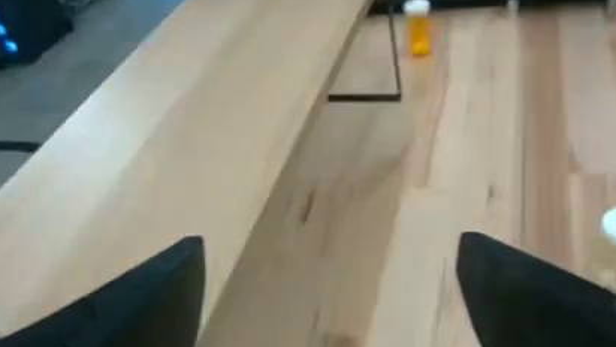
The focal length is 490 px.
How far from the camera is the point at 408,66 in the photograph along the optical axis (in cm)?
57.3

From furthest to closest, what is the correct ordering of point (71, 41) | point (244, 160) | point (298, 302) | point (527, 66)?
point (71, 41), point (527, 66), point (298, 302), point (244, 160)

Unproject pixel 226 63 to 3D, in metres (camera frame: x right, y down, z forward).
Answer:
(-0.063, -0.084, 0.367)

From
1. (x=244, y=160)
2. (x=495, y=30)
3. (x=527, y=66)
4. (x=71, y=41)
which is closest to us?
(x=244, y=160)

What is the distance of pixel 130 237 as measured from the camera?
25.2 centimetres

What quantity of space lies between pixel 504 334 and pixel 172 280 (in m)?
0.06

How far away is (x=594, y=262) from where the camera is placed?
0.35 m

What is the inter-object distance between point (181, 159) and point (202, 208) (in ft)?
0.16

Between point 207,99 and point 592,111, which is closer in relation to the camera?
point 207,99

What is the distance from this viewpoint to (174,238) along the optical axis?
0.802 ft

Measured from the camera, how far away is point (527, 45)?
551 mm

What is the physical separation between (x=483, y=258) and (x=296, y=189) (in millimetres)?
376

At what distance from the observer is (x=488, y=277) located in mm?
94

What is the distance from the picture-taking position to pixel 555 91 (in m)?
0.48

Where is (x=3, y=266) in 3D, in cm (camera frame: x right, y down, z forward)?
(-16.8, 5.2, 25.8)

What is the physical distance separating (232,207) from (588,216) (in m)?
0.28

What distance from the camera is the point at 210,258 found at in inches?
9.05

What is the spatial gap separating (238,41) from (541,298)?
0.35 m

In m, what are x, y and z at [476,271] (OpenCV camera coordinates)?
(0.034, 0.020, 0.099)

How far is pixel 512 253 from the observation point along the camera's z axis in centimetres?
9.4

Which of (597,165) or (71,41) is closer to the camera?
(597,165)

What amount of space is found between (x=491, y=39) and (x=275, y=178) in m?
0.42

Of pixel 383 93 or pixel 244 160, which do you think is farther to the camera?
pixel 383 93
